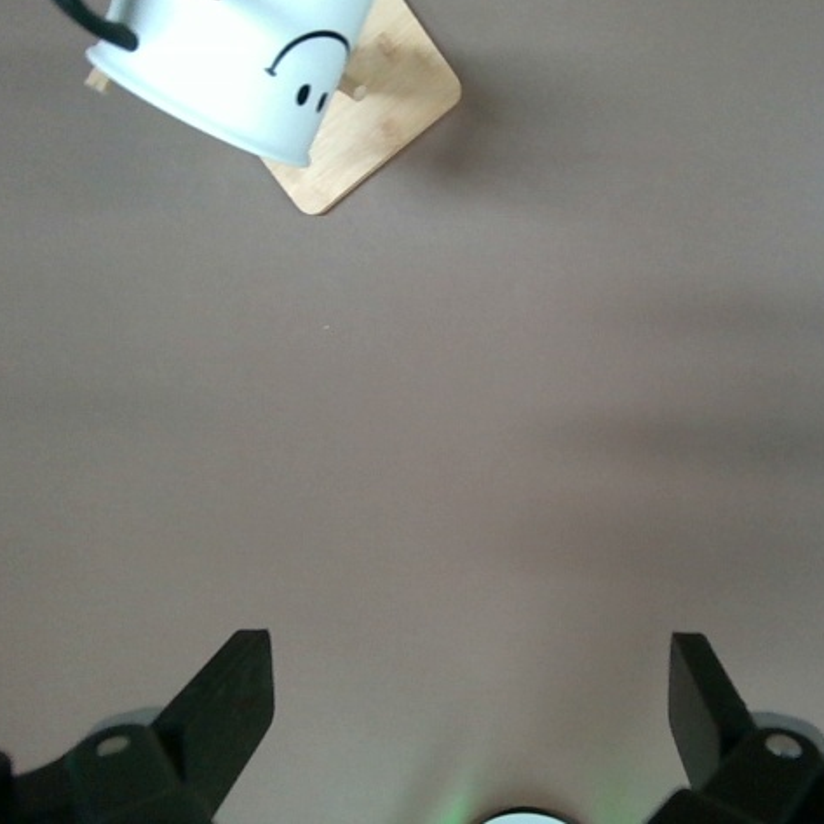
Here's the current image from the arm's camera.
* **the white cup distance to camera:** 10.3 inches
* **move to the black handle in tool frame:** 5.5 inches to the left, 7.6 inches up and 3.9 inches forward
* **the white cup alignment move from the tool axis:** 3.7 inches to the left and 7.4 inches up
